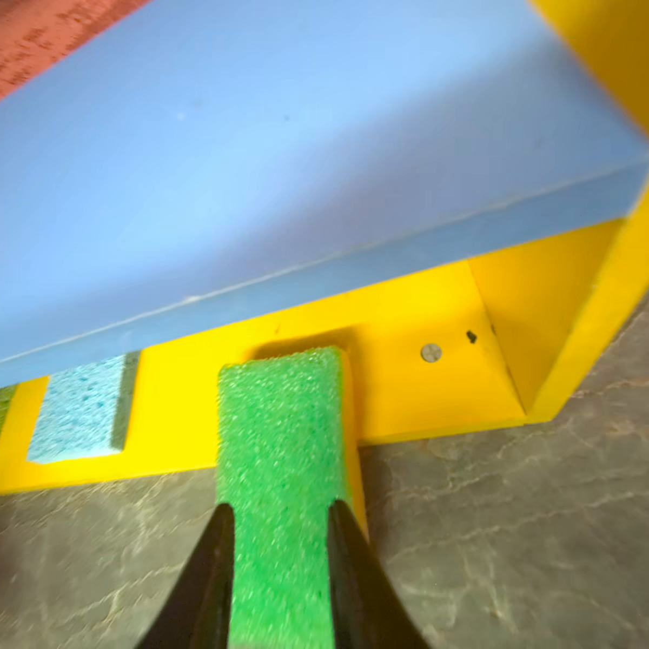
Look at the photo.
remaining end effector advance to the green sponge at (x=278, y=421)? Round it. The forward offset of the green sponge at (x=278, y=421) from the gripper's fingertips along the tool axis is 8 cm.
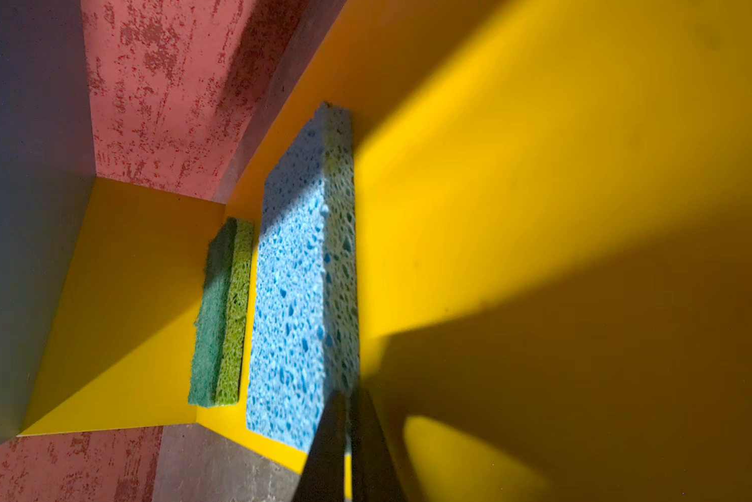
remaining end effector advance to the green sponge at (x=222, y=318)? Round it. The forward offset of the green sponge at (x=222, y=318) from the gripper's fingertips along the tool axis is 10 cm.
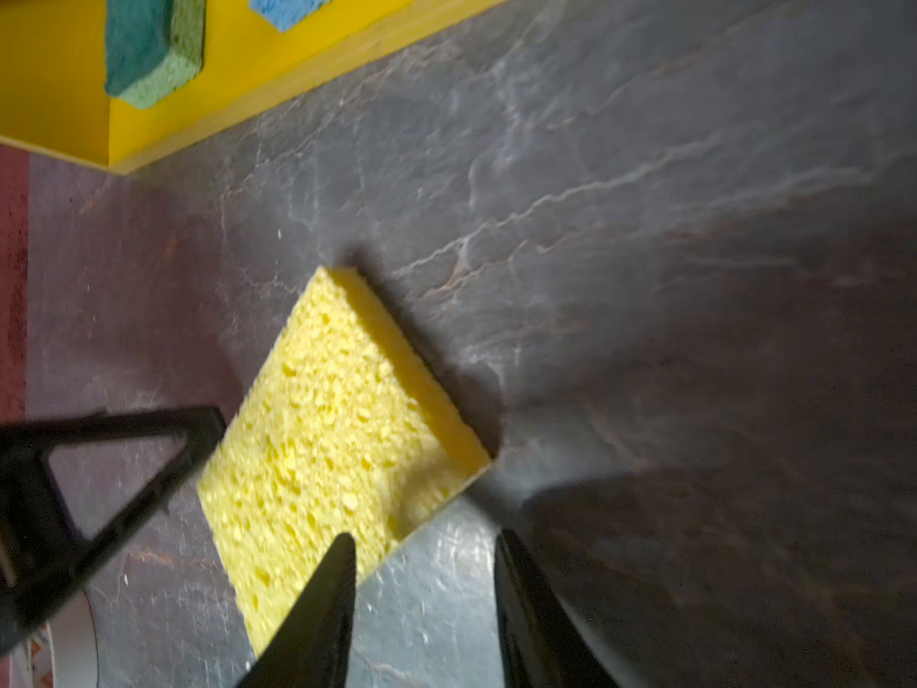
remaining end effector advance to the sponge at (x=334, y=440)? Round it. The forward offset of the sponge at (x=334, y=440) from the gripper's fingertips along the tool axis is 3 cm.
